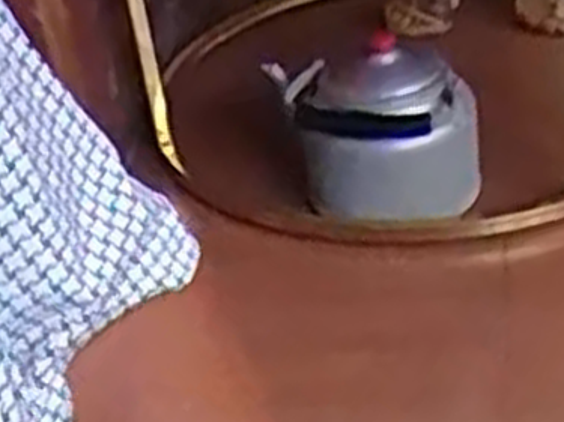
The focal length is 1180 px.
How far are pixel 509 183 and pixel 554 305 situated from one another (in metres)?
0.393

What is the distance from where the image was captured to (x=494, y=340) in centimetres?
118.3

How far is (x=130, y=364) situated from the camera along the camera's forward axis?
1.124ft

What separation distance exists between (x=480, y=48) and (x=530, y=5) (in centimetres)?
13.7

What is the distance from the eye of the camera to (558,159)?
1.470 m

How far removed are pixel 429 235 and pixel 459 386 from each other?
0.773 feet

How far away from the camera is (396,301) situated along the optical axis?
4.196ft

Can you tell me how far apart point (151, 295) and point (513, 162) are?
1.257 m

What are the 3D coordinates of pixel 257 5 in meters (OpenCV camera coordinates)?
(-0.036, -0.315, 1.828)

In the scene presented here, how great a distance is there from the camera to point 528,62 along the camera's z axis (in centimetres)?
152.5

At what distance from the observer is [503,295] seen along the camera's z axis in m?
1.242

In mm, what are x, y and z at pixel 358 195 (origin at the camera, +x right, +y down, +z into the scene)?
(91, -18, 1390)

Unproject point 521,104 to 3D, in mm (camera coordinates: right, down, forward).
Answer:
(312, -140, 1531)

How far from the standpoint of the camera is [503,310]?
1.221 metres

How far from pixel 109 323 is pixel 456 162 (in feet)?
3.509

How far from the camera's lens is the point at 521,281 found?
1.251 m

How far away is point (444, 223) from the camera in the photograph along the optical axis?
1.346m

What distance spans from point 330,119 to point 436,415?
0.366m
